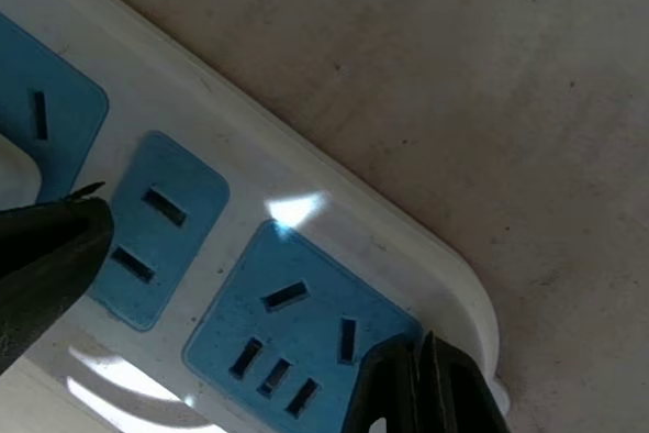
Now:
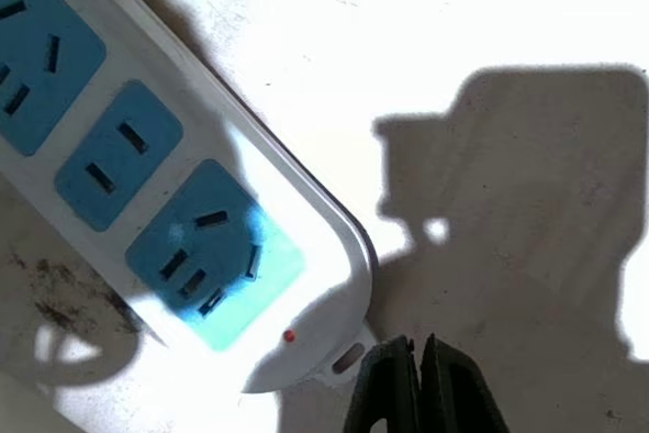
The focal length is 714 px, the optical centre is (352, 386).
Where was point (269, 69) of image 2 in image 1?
out of view
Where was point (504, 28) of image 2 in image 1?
out of view
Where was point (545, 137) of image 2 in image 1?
out of view
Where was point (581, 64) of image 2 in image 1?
out of view
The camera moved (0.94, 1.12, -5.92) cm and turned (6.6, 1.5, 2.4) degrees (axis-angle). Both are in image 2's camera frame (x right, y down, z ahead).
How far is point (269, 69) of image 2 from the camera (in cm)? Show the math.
Match in image 1: out of view, so can't triangulate
Depth by eye ≈ 18.4 cm
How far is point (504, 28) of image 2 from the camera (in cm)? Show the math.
Match in image 1: out of view, so can't triangulate
Depth by eye ≈ 17.1 cm
